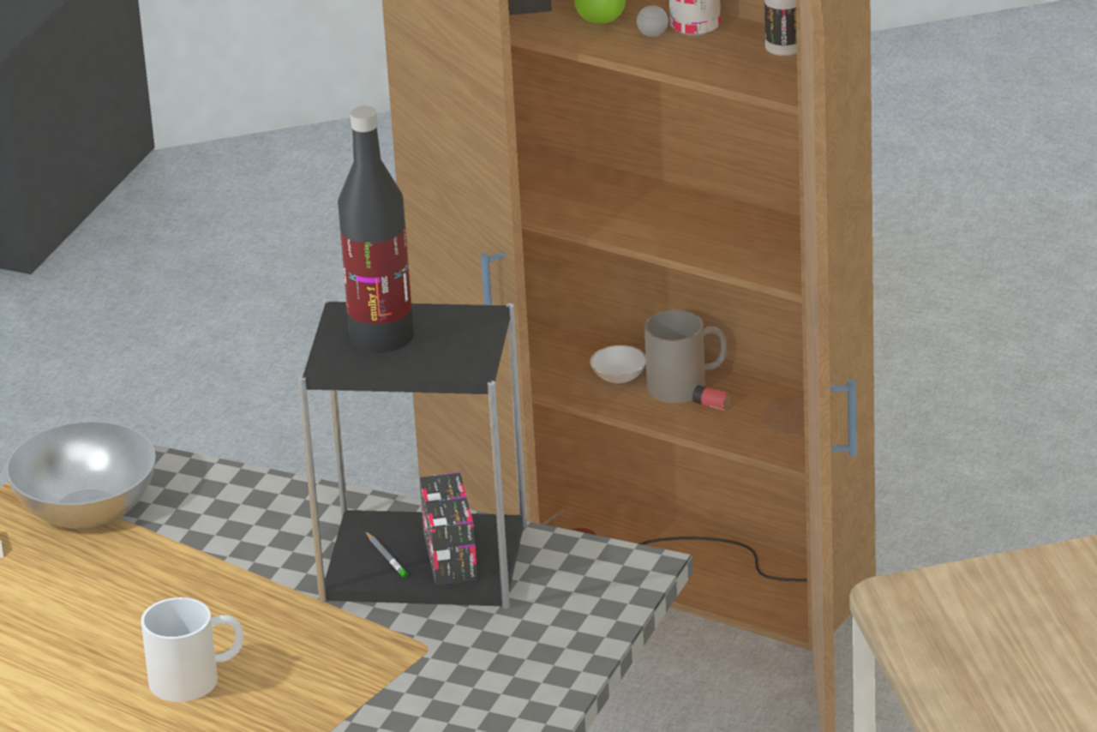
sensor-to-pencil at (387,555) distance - 5.23 meters
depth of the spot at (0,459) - 6.79 meters
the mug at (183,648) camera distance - 5.01 meters
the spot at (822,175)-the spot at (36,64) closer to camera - the spot at (822,175)
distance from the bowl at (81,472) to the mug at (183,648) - 0.50 meters
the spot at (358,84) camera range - 7.62 meters
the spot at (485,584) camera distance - 5.19 meters
